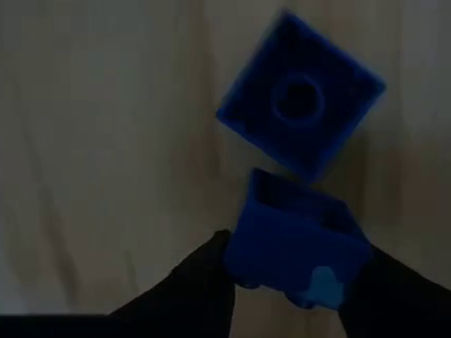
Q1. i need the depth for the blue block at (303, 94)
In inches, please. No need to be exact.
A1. 3 inches.

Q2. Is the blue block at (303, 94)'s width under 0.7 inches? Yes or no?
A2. No.

